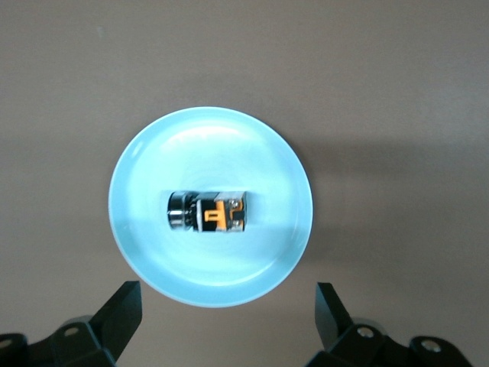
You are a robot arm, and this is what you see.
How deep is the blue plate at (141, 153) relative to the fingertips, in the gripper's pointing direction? 11.0 cm
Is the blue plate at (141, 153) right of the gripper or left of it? left
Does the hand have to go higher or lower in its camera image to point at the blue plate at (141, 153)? up
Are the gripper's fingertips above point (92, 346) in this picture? yes
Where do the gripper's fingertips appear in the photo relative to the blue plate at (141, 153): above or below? below
